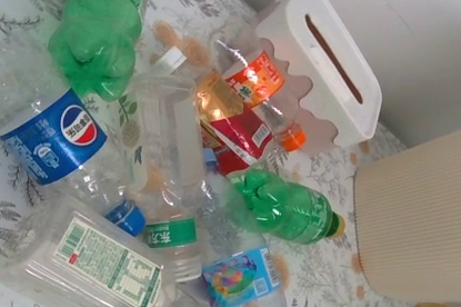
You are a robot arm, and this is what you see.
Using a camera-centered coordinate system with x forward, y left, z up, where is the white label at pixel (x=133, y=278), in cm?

(28.0, 6.4, -7.3)

